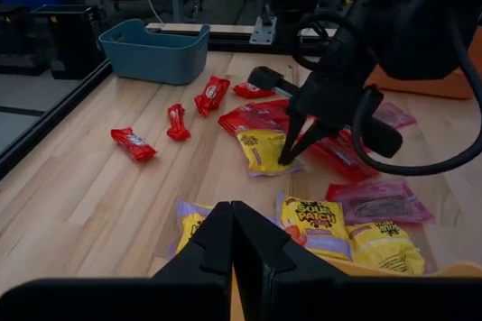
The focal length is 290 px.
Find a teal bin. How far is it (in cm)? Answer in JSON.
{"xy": [153, 57], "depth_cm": 53.5}
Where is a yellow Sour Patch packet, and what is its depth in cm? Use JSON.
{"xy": [191, 212], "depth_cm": 32.6}
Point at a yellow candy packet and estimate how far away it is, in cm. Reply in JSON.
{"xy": [262, 142], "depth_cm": 41.1}
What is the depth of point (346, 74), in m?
0.30
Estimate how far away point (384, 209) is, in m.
0.33
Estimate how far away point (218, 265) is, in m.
0.06
